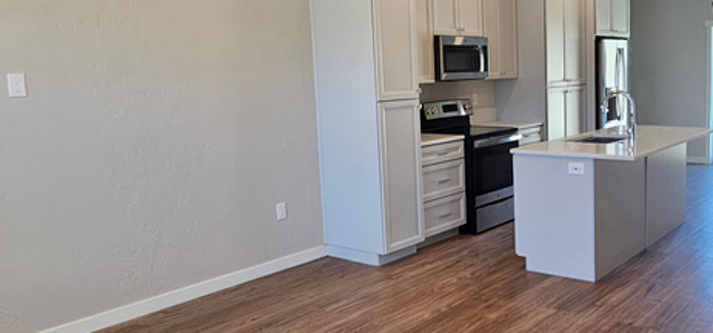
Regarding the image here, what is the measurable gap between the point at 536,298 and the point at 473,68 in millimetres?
2394

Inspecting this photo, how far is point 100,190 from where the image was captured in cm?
397

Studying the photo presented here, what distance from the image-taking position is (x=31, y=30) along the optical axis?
3.68 m

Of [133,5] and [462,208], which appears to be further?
[462,208]

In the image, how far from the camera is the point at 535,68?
20.1ft

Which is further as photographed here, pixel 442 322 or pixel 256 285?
pixel 256 285

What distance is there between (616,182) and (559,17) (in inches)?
97.9

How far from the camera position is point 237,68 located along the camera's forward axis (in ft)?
14.7

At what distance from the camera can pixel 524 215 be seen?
4.30 meters

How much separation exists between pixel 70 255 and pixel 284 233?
1365 mm

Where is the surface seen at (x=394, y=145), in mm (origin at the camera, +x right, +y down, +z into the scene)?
(300, -146, 4757)

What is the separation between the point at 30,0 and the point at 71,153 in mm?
772

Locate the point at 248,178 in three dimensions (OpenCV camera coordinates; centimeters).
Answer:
(-65, 8, 460)

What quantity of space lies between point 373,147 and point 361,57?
0.61 meters

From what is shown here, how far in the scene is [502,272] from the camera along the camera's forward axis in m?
4.37

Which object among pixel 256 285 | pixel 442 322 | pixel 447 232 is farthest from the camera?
pixel 447 232

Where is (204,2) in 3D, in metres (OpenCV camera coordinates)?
(-0.86, -0.98, 4.30)

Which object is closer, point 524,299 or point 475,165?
point 524,299

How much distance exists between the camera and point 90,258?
13.0 ft

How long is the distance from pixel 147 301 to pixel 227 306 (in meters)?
0.44

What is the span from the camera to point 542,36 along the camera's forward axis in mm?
5976

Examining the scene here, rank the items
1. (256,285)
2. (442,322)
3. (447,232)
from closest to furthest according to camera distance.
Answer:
(442,322), (256,285), (447,232)

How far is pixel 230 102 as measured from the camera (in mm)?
4464
